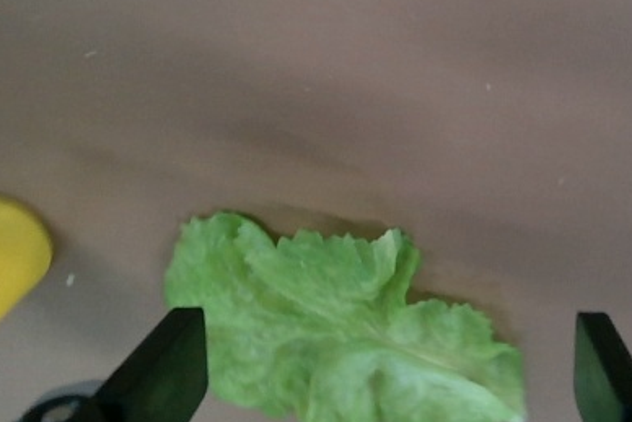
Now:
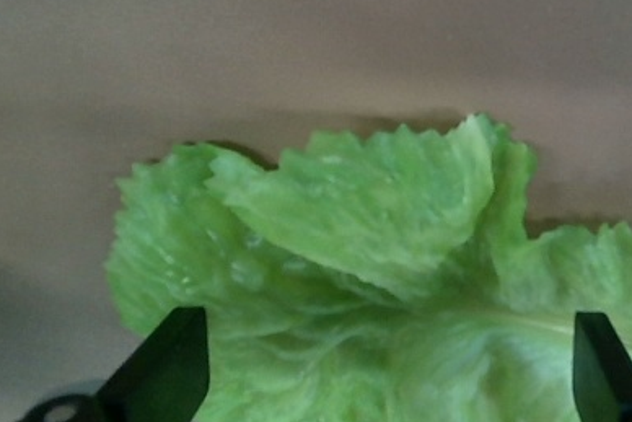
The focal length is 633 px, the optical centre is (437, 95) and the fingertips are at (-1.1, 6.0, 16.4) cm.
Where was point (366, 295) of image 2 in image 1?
[311, 316]
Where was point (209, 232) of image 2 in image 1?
[228, 265]
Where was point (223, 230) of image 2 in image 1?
[237, 265]
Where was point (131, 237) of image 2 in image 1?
[183, 259]
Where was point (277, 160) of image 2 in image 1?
[277, 238]
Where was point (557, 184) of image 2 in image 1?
[435, 274]
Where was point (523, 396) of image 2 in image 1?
[390, 392]
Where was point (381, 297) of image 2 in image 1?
[320, 319]
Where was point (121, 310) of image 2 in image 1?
[168, 298]
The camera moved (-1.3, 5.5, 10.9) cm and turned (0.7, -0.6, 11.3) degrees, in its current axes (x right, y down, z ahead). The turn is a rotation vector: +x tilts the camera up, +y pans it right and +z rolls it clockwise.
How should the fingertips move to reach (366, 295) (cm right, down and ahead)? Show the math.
Match in image 1: (311, 316)
Lens distortion: small
Corrected for the turn = (311, 316) rotated by (-0.7, 0.6, -11.3) degrees = (364, 344)
Parallax in y = 344 - 295 = 49 px
Pixels from centre = 344 - 95 = 249 px
Depth = (focal length · move down - pixels from centre · move ahead) / parallax = (633 · 5.5 - 249 · 10.9) / 49 = (3481.5 - 2714.1) / 49 = 767.4 / 49 = 15.7 cm
Right of the camera = (x - centre x) · depth / focal length = (366 - 437) · 15.7 / 633 = -1.8 cm
Down from the camera = (y - centre y) · depth / focal length = (295 - 95) · 15.7 / 633 = 5.0 cm
Offset = (right, down, depth) - fingertips = (-1.8, 5.0, 15.7) - (-1.1, 6.0, 16.4) = (-0.7, -1.0, -0.7) cm
Would closing now pinch that exact spot? maybe
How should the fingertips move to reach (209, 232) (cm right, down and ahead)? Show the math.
Match in image 1: (228, 265)
Lens distortion: small
Corrected for the turn = (228, 265) rotated by (-0.7, 0.6, -11.3) degrees = (273, 310)
Parallax in y = 310 - 232 = 78 px
Pixels from centre = 310 - 95 = 215 px
Depth = (focal length · move down - pixels from centre · move ahead) / parallax = (633 · 5.5 - 215 · 10.9) / 78 = (3481.5 - 2343.5) / 78 = 1138 / 78 = 14.6 cm
Right of the camera = (x - centre x) · depth / focal length = (209 - 437) · 14.6 / 633 = -5.3 cm
Down from the camera = (y - centre y) · depth / focal length = (232 - 95) · 14.6 / 633 = 3.2 cm
Offset = (right, down, depth) - fingertips = (-5.3, 3.2, 14.6) - (-1.1, 6.0, 16.4) = (-4.2, -2.8, -1.8) cm
Would closing now pinch that exact spot? no
